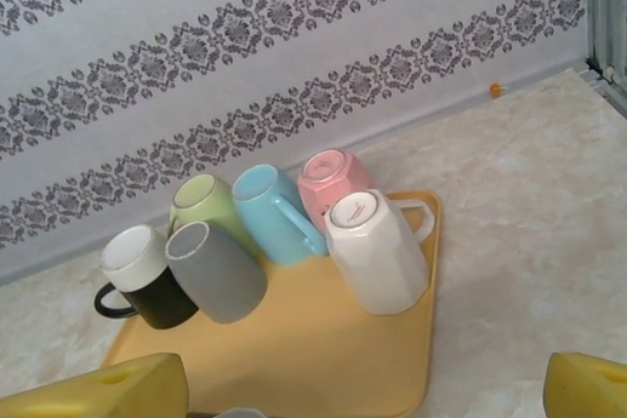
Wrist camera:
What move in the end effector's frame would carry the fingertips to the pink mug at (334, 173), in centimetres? left by 2.7 cm, then down by 11.3 cm, then forward by 36.6 cm
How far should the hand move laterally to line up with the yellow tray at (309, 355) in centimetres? left by 5.1 cm
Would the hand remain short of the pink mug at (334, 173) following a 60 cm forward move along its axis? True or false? false
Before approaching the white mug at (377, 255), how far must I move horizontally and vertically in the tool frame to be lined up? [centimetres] right by 1.4 cm, then down by 15.4 cm
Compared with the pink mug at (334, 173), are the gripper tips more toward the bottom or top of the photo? bottom
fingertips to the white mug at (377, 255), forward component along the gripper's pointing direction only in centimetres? 28.3 cm
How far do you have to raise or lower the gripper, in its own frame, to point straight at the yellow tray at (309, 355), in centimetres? down by 27.1 cm
